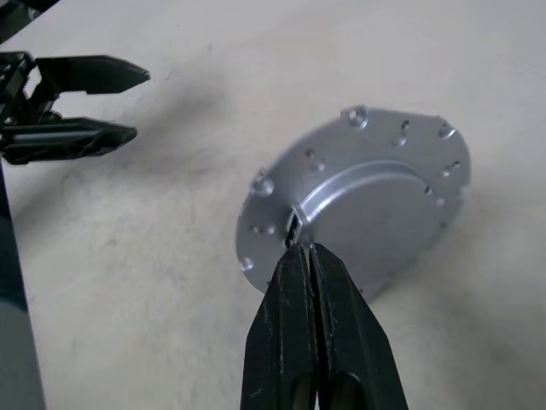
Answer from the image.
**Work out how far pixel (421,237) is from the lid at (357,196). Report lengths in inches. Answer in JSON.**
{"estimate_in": 1.5}

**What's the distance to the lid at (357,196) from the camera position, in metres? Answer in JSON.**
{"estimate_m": 0.104}

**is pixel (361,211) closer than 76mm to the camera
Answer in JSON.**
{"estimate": false}

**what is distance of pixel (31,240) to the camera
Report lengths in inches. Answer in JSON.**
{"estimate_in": 10.8}

